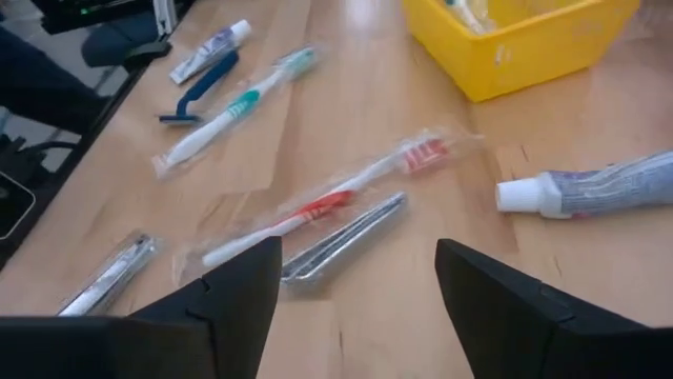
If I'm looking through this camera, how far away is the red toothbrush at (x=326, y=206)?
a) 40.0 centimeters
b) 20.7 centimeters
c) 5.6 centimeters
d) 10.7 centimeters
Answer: b) 20.7 centimeters
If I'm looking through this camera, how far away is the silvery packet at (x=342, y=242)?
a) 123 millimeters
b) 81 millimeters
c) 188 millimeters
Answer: c) 188 millimeters
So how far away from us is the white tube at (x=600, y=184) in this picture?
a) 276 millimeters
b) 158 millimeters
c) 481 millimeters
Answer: b) 158 millimeters
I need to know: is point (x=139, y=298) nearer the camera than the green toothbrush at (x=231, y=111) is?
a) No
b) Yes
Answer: b) Yes
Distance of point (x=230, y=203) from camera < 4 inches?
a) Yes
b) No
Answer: b) No
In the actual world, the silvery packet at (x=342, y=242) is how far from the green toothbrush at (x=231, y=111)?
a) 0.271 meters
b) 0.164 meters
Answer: b) 0.164 meters
